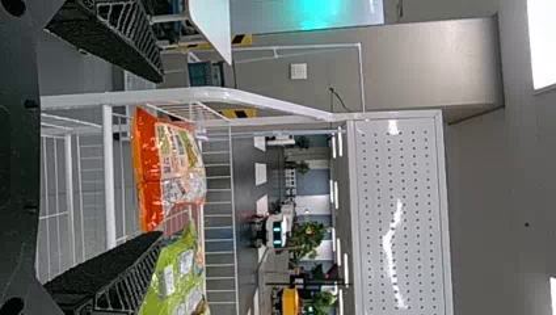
* **camera-to-surface at (470, 176) distance:** 2.57 m
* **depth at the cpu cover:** not in this picture
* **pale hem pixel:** not visible
* **the surface at (395, 129) camera depth:** 0.58 m
* **orange bag (x, y):** (169, 169)
